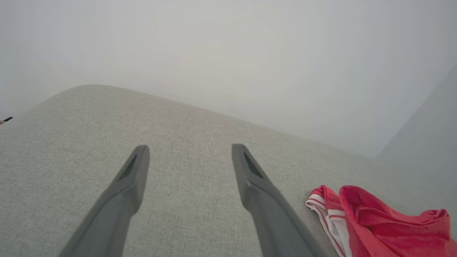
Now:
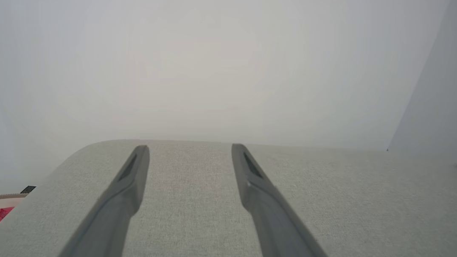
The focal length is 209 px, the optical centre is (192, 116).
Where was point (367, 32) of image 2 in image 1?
[390, 42]
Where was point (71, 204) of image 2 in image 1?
[62, 136]
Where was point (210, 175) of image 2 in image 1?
[210, 140]
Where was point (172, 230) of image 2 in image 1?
[166, 182]
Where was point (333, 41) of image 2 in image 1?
[356, 42]
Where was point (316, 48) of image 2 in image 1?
[337, 45]
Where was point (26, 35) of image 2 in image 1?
out of view
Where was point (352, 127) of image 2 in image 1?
[345, 132]
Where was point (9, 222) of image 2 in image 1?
out of view
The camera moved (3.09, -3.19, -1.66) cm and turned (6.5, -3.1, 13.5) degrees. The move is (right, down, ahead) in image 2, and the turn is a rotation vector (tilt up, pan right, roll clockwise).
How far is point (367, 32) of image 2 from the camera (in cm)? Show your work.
Match in image 1: (390, 42)
Lens distortion: too large to triangulate
Estimated depth ≈ 57.0 cm
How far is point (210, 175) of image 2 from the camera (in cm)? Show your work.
Match in image 1: (210, 140)
Lens distortion: small
Without the rotation = (210, 140) rotated by (-6.5, 3.1, -13.5) degrees = (230, 158)
Parallax in x = 230 - 210 = 20 px
Pixels from centre = 230 - 192 = 38 px
Depth = (focal length * move right - pixels from centre * move ahead) / parallax = (209 * 3.09 - 38 * (-1.66)) / 20 = (645.81 - (-63.08)) / 20 = 708.89 / 20 = 35.4 cm
